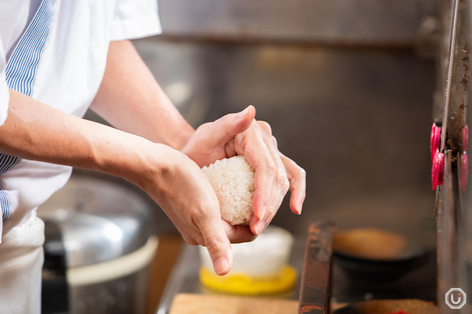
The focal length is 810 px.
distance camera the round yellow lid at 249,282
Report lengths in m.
Roughly 1.22 m.
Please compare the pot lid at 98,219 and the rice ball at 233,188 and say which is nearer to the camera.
Looks like the rice ball.
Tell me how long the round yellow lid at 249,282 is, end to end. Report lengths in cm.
Best guess, 14 cm.
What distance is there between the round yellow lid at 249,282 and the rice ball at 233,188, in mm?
~387 mm
